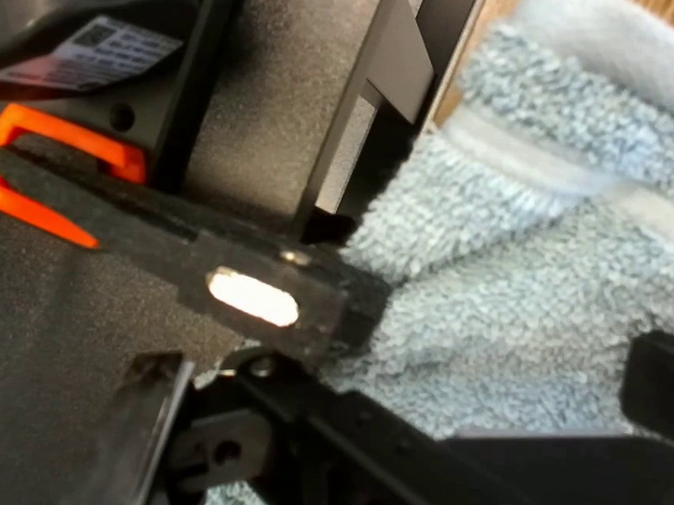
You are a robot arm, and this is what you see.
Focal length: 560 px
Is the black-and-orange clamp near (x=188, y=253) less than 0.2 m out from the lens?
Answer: yep
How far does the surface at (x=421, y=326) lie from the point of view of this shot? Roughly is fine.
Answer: 0.13 m
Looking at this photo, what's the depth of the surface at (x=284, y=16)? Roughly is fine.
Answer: 0.15 m
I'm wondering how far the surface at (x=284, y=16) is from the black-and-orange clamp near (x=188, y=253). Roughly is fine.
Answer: 0.08 m
